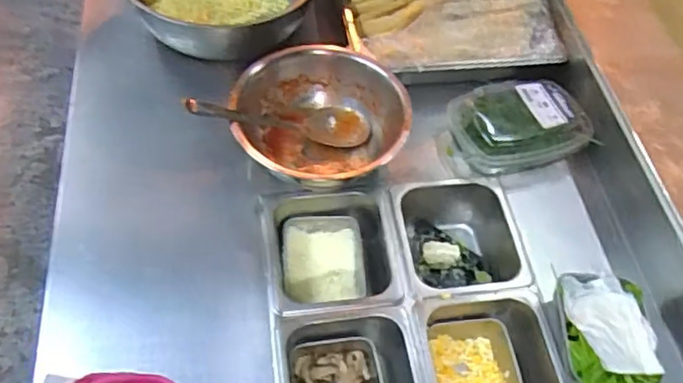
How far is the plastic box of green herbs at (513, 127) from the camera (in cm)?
86.3
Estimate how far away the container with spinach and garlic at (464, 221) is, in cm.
83.7
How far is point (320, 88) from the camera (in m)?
0.783
